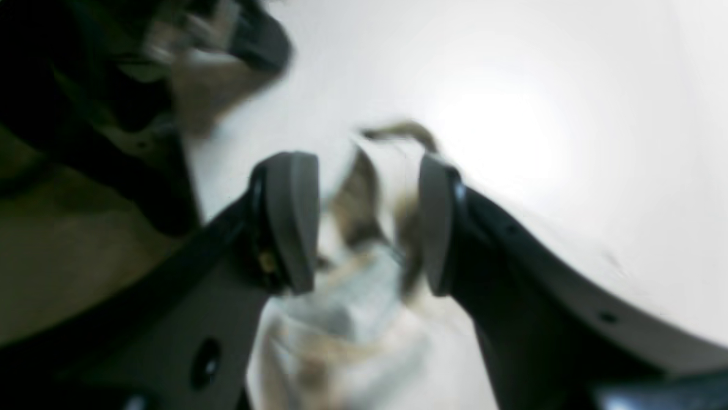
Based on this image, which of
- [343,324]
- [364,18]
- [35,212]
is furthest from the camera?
[35,212]

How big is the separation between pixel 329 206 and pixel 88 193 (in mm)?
1218

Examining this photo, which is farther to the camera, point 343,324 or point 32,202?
point 32,202

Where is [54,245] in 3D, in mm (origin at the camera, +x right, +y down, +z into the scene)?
(-978, 128, 1057)

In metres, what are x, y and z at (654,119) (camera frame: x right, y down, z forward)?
(0.229, -0.068, 0.258)

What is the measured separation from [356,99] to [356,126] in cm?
2.4

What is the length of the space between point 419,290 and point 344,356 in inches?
2.59

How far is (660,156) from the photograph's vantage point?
0.25 m

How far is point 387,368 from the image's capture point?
0.22 metres

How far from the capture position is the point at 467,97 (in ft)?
0.87

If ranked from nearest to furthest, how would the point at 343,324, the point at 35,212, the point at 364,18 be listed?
the point at 343,324 → the point at 364,18 → the point at 35,212

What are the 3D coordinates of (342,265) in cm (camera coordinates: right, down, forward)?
(-1.4, 4.1, 22.6)

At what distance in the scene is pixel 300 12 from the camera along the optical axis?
291mm

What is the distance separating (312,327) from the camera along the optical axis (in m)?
0.22

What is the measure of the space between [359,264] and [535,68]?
21.3 centimetres

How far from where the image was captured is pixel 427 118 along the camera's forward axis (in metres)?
0.26

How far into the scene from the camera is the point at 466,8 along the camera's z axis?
28.9 centimetres

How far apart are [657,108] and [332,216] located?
0.27 metres

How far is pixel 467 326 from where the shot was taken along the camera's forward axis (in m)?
0.23

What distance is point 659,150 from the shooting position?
25.1 cm

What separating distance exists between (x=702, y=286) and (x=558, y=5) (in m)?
0.25

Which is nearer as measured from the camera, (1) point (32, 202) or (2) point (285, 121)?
(2) point (285, 121)
